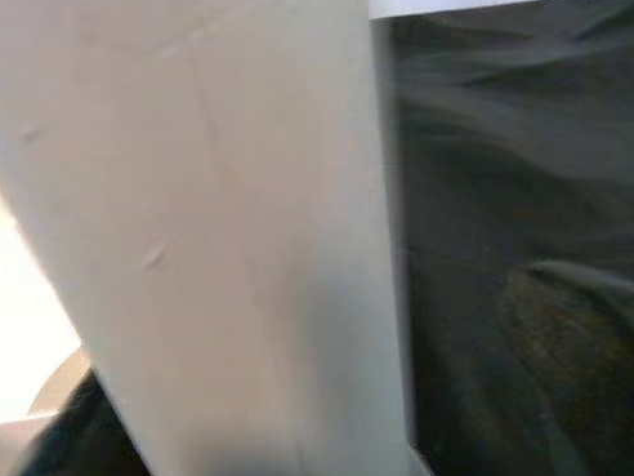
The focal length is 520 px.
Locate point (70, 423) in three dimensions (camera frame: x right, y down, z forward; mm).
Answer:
(-31, 23, 63)

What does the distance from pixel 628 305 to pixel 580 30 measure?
0.496m

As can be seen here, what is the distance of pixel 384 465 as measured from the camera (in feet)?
0.223

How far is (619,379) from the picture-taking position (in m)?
0.075

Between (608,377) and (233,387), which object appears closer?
(233,387)

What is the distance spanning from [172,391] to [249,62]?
35 mm

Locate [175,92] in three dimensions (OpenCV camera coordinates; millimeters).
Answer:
(-12, -12, 43)

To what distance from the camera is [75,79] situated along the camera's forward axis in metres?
0.040

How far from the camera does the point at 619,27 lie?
0.474 metres

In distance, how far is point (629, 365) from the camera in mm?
73

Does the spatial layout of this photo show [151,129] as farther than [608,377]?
No

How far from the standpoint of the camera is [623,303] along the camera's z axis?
84 millimetres

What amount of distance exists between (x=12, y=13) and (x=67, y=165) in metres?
0.013

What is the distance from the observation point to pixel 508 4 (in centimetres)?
52.3

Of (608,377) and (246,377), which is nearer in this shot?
(246,377)

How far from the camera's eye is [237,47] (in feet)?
0.141

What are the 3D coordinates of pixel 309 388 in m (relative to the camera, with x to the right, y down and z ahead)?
(-0.001, 0.016, 0.056)

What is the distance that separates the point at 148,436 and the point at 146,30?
46 millimetres

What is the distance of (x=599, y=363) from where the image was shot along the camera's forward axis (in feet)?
0.273
